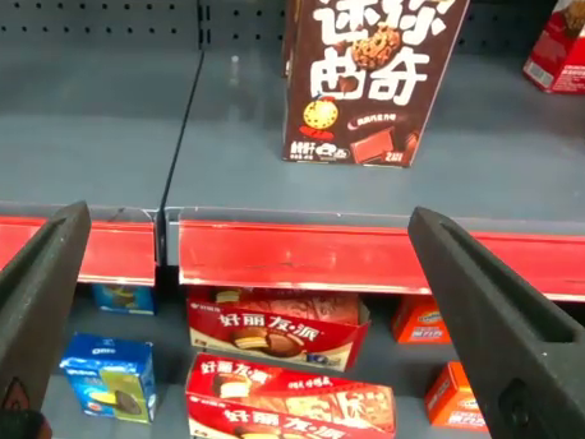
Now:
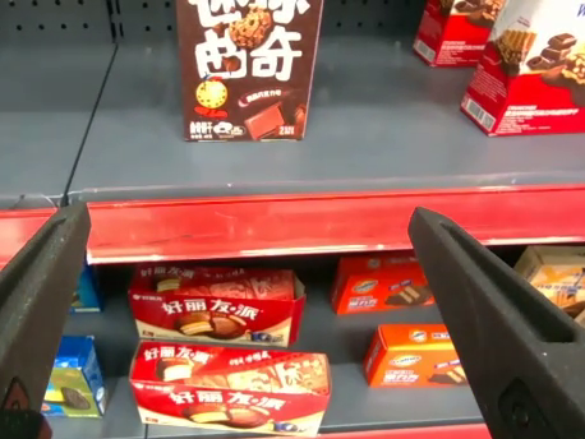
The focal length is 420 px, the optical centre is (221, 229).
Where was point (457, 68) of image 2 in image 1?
[580, 96]
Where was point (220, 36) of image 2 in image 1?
[340, 54]
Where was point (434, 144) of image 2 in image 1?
[562, 184]
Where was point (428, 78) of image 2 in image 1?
[547, 106]
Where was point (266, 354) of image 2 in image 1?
[327, 380]
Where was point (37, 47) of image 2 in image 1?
[124, 50]
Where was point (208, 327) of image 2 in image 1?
[264, 343]
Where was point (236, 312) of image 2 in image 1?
[295, 331]
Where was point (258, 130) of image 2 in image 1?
[363, 155]
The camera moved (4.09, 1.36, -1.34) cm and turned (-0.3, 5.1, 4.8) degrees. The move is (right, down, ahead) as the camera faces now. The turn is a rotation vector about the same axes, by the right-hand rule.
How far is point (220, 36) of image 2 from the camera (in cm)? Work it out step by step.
Same point in image 1: (340, 54)
Lens distortion: small
Without the rotation = (340, 54) rotated by (0.3, -5.1, -4.8) degrees = (286, 47)
Shift in x = 286 - 220 = 66 px
Pixels from centre = 286 - 221 = 65 px
Depth = (focal length · move right - pixels from centre · move ahead) / shift = (420 · 4.09 - 65 · (-1.34)) / 66 = (1717.8 - (-87.1)) / 66 = 1804.9 / 66 = 27.3 cm
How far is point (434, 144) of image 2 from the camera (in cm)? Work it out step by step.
Same point in image 1: (562, 184)
Lens distortion: small
Without the rotation = (562, 184) rotated by (0.3, -5.1, -4.8) degrees = (500, 160)
Shift in x = 500 - 434 = 66 px
Pixels from centre = 500 - 221 = 279 px
Depth = (focal length · move right - pixels from centre · move ahead) / shift = (420 · 4.09 - 279 · (-1.34)) / 66 = (1717.8 - (-373.86)) / 66 = 2091.66 / 66 = 31.7 cm
